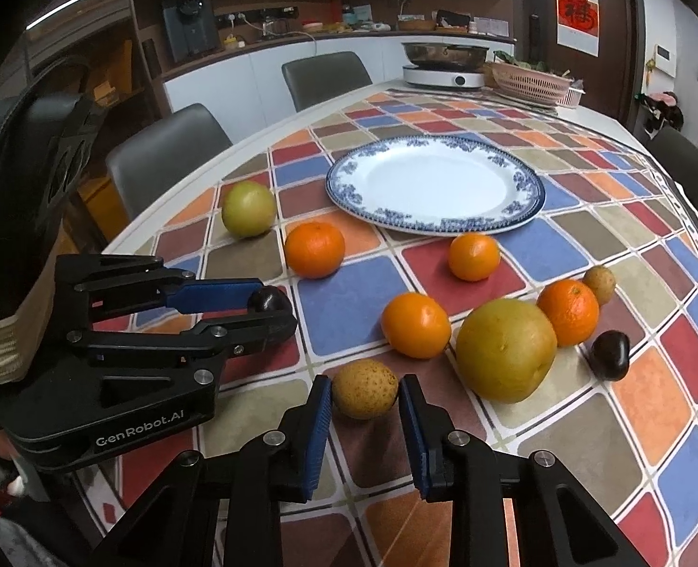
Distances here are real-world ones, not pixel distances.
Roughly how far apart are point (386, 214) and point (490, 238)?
0.277ft

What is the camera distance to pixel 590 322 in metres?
0.115

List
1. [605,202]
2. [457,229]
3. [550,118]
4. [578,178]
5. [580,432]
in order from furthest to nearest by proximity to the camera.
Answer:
1. [550,118]
2. [578,178]
3. [605,202]
4. [457,229]
5. [580,432]

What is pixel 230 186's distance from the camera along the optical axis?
34.4 cm

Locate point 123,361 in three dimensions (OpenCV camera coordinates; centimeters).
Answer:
(-7.7, 2.4, 7.5)

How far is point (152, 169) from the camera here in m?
0.646

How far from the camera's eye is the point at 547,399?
4.61 inches

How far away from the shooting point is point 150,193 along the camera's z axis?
65.5 centimetres

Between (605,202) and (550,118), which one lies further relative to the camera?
(550,118)

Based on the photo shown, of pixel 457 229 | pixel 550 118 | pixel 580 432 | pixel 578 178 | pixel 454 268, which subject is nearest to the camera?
pixel 580 432

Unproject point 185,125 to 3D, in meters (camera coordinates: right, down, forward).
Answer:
(-0.491, -0.477, 0.681)

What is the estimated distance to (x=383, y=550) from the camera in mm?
85

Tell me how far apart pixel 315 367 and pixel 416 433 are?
0.089m

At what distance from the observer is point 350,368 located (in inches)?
4.36

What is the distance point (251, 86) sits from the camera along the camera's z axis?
3.044 ft

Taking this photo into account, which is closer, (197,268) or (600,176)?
(197,268)

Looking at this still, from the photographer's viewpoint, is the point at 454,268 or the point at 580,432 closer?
the point at 580,432

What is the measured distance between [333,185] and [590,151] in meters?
0.458

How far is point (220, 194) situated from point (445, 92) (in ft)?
2.103

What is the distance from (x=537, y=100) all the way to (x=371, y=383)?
2.671ft

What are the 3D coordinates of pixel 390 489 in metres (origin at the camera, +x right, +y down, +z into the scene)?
(0.017, 0.090, 0.105)

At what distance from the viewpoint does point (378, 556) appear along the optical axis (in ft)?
0.271

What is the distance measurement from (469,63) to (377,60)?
49.45 inches
